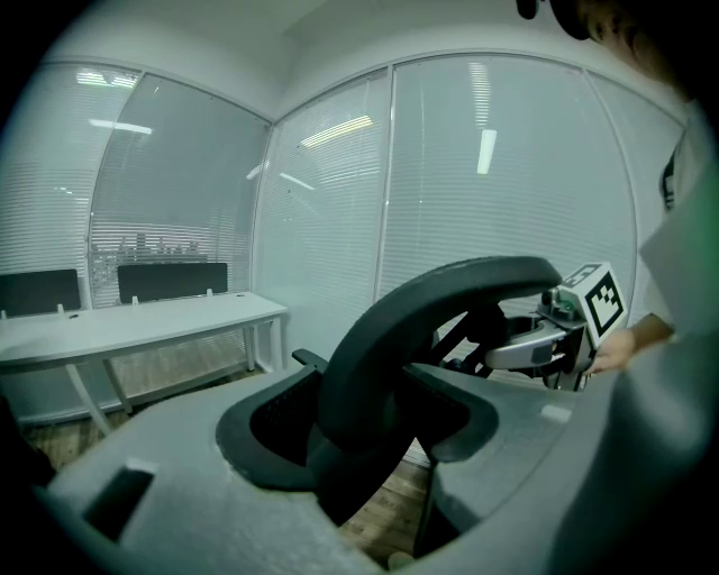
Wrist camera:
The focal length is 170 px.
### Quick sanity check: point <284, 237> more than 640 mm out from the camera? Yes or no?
Yes.

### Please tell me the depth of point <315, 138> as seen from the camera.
Approx. 940 mm.

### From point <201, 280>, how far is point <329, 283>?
Approx. 1014 mm.

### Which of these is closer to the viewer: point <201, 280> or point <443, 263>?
Point <443, 263>.

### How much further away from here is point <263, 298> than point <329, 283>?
Approx. 293 mm.

